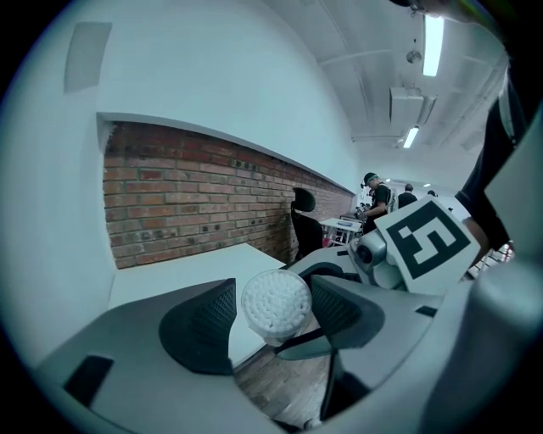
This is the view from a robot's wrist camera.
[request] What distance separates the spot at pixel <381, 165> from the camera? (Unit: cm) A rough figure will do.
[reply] Roughly 325 centimeters.
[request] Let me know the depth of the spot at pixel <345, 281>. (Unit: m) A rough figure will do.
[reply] Roughly 0.07 meters.
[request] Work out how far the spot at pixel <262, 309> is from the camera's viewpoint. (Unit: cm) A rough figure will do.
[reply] Roughly 9 centimeters.
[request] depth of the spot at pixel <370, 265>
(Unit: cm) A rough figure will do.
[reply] Roughly 9 centimeters.
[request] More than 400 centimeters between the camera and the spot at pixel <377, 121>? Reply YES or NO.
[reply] NO.
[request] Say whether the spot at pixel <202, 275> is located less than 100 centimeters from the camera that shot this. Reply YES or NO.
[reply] YES.
